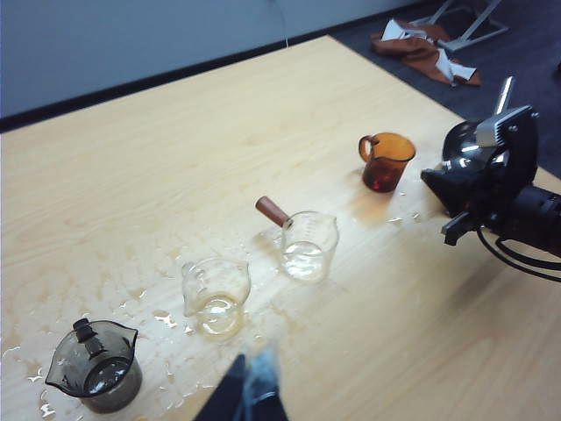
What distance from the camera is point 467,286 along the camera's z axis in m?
0.455

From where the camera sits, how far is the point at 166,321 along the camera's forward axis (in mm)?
391

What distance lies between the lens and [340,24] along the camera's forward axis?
2.504 m

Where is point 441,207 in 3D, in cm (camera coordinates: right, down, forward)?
(20.6, -0.6, 53.5)

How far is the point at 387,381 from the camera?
37.5cm

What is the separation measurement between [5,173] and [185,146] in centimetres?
22.1

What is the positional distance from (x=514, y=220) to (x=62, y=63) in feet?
5.608

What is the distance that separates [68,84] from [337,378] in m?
1.709

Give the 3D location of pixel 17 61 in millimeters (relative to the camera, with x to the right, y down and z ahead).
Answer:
(-989, -549, 1458)

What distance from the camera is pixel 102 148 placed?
0.542 metres

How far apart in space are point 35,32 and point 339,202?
1.475 m

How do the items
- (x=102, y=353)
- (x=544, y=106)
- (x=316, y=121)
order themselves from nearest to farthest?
(x=102, y=353), (x=316, y=121), (x=544, y=106)

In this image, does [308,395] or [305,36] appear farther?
[305,36]

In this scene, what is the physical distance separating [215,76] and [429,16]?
2766mm

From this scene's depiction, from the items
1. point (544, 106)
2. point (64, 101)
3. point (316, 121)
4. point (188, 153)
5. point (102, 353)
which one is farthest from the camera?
point (544, 106)

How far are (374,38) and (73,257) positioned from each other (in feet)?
8.283

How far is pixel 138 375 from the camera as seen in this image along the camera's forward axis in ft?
1.125

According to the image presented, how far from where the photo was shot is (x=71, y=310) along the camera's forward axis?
0.388 metres

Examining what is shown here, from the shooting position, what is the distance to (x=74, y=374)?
32.2 centimetres

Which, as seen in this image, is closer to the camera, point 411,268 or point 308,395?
point 308,395

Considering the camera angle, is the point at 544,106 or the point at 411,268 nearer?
the point at 411,268

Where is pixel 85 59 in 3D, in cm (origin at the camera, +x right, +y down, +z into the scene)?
(-81.1, -61.1, 160.4)

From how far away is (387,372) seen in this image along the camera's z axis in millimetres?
380
